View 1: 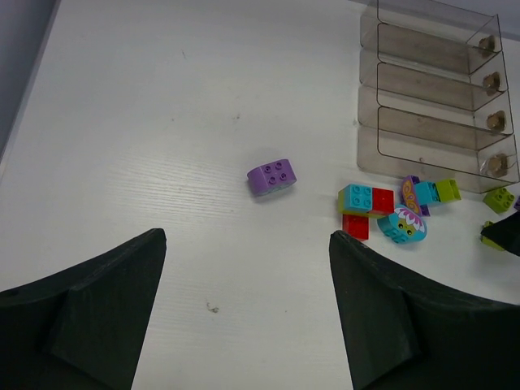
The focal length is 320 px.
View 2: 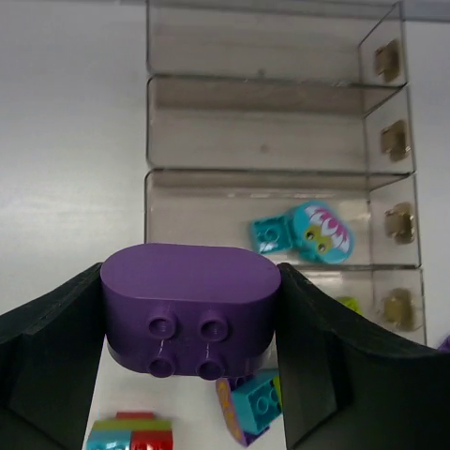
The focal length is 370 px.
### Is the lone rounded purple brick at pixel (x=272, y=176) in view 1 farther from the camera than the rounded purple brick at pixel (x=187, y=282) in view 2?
yep

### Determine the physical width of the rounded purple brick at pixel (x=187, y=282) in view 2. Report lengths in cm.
5.4

